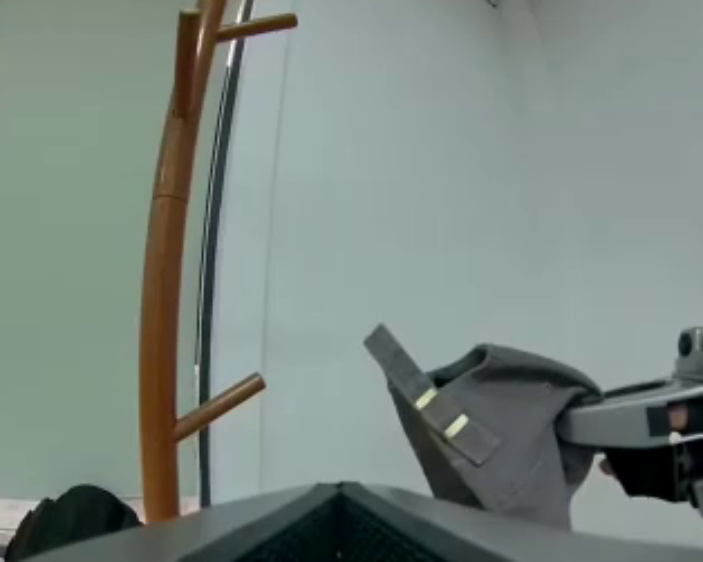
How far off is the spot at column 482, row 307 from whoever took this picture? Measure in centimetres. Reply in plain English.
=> The z-distance from the camera to the spot at column 482, row 307 is 97.4 cm.
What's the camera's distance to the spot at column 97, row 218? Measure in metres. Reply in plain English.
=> From the lens, the spot at column 97, row 218 is about 0.670 m away.
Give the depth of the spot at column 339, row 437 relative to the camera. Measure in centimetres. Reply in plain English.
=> From the lens, the spot at column 339, row 437 is about 72.0 cm away.
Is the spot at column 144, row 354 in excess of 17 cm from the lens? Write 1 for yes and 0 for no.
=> 1
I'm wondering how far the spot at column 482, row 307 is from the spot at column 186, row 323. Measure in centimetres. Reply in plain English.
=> As the crow flies, the spot at column 186, row 323 to the spot at column 482, row 307 is 81.0 cm.
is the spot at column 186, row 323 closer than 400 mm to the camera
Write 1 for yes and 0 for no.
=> 0
